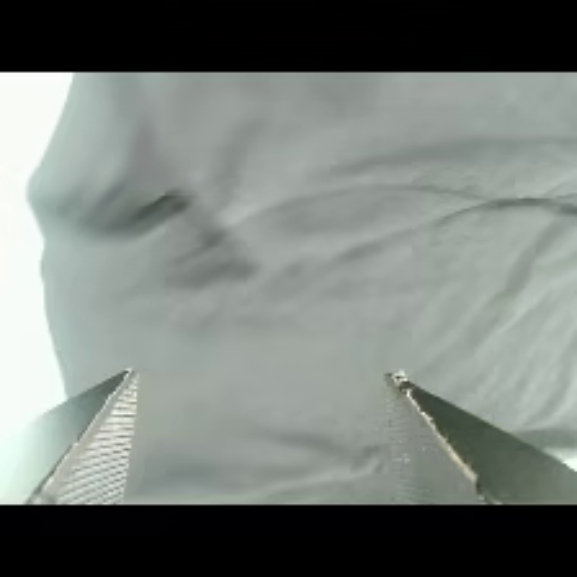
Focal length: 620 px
Camera distance of pixel (x=233, y=426)?
A: 4 inches
B: 7 inches
C: 12 inches

C

Camera distance of pixel (x=333, y=276)?
A: 6 inches
B: 51 inches
C: 24 inches
D: 12 inches

D

Camera distance of pixel (x=264, y=137)?
A: 3 inches
B: 5 inches
C: 10 inches

C

Camera distance of pixel (x=503, y=333)?
A: 10 inches
B: 15 inches

B

Camera distance of pixel (x=91, y=215)?
A: 9 inches
B: 18 inches

A

Camera distance of pixel (x=462, y=117)?
A: 6 inches
B: 11 inches
C: 8 inches
D: 16 inches

B

